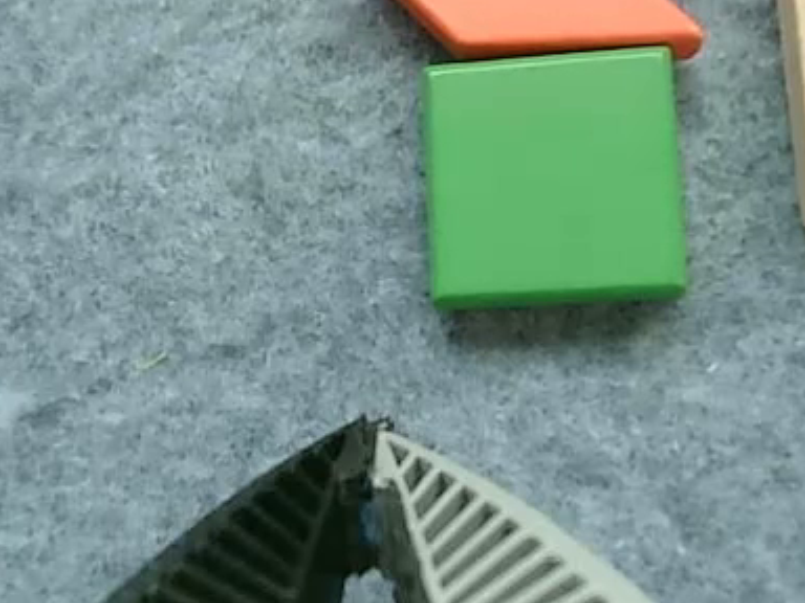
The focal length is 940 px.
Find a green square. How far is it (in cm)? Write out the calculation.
Position in the image: (554, 172)
Endpoints: (429, 184), (681, 172)
Size in the image = √((681 - 429)² + (184 - 172)²) = 252 px
Physical size ≈ 3.4 cm
Distance = focal length · physical size / size in the image = 940 · 3.4 / 252 = 12.7 cm
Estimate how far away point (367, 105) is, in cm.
14.6
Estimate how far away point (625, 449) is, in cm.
13.4
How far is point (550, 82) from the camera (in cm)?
13.1
